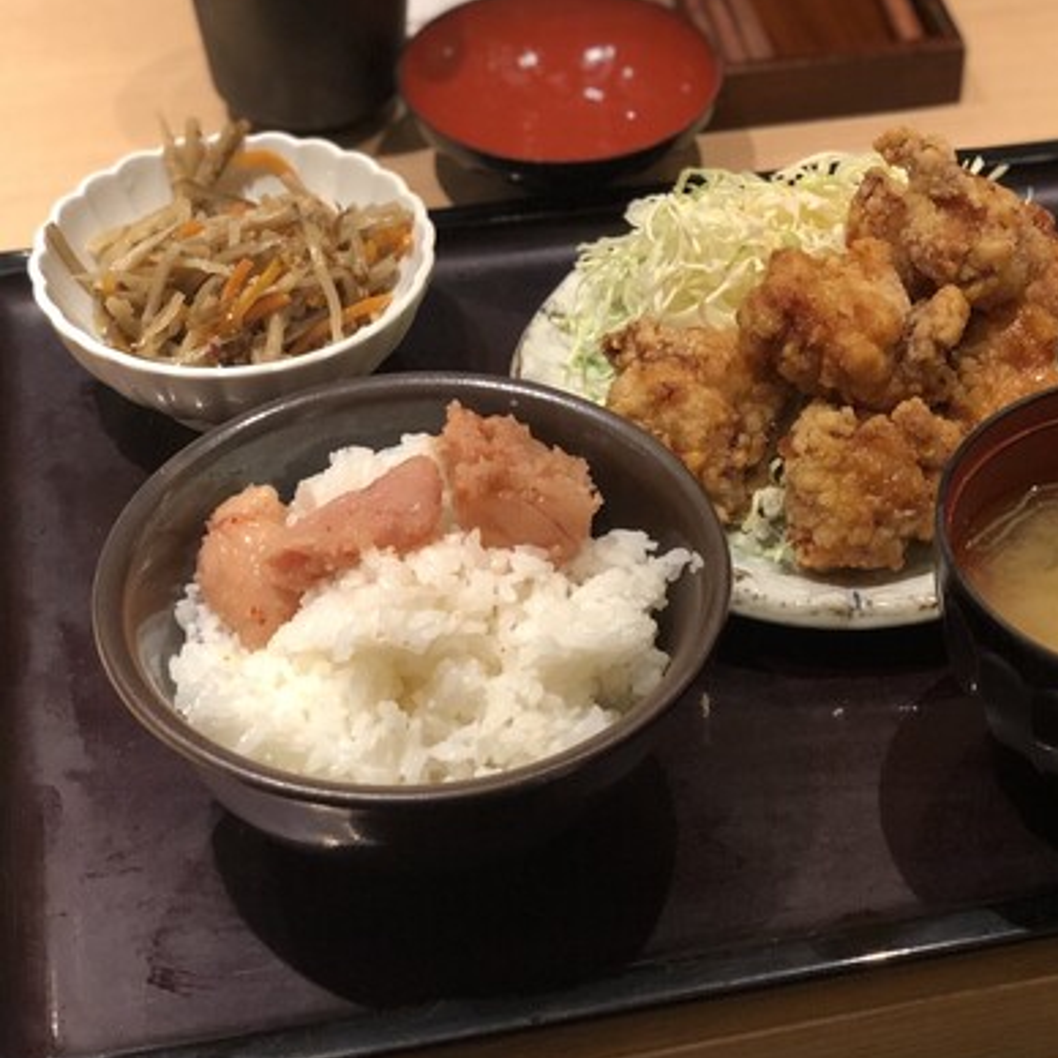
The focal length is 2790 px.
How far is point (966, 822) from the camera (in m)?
0.705
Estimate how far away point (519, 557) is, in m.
0.704
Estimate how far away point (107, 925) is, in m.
0.671
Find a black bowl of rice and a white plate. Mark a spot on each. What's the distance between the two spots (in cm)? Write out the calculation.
Black bowl of rice: pixel (415, 631), depth ≈ 67.2 cm
White plate: pixel (833, 590), depth ≈ 74.0 cm
Offset in the image plane ≈ 10.0 cm
Depth offset = 74.0 − 67.2 = 6.8 cm
Straight-line distance = √(offset in the image plane² + depth offset²) = √(10.0² + 6.8²) = 12.1 cm
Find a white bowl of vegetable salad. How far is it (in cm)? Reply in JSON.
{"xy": [233, 271], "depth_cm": 79.8}
